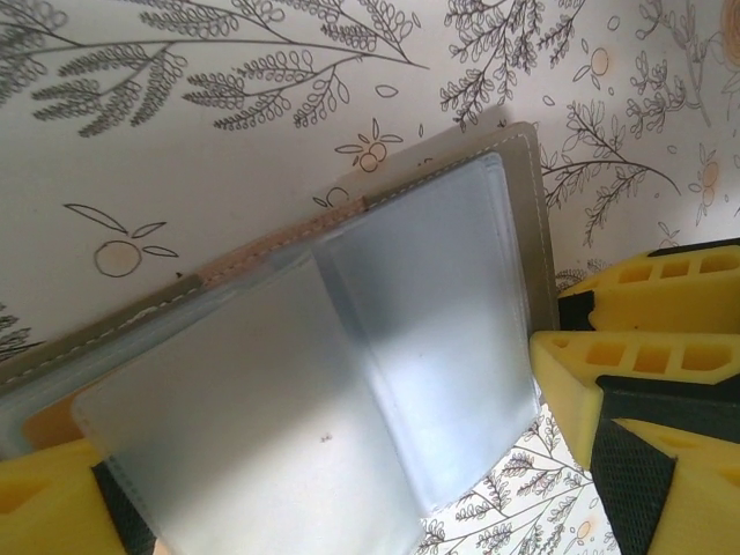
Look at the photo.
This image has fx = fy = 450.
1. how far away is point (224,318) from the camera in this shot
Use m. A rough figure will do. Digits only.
0.09
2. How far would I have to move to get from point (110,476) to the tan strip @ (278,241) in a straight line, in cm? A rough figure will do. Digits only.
6
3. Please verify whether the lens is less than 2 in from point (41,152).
no
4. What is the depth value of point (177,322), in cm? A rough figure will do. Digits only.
9
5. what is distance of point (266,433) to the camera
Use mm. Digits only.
99
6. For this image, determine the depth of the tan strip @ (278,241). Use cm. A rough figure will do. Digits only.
11
